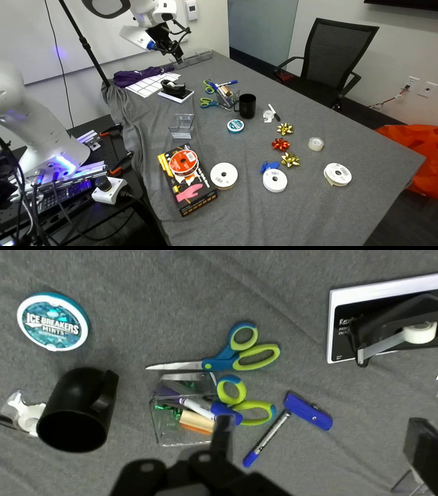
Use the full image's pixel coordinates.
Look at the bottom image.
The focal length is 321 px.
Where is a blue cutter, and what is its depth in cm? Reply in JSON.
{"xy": [309, 412], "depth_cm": 59.7}
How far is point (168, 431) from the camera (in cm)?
50.2
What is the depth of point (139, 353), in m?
0.48
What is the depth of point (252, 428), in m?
0.62
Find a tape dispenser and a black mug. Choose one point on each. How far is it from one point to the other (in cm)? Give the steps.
Tape dispenser: at (421, 305), depth ≈ 44.4 cm
Black mug: at (77, 389), depth ≈ 43.4 cm
Difference in the image plane ≈ 48.5 cm
Depth difference = 44.4 − 43.4 = 1.0 cm
Straight-line distance = √(difference in the image plane² + depth difference²) = √(48.5² + 1.0²) = 48.5 cm
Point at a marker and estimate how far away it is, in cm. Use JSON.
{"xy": [270, 436], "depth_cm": 62.8}
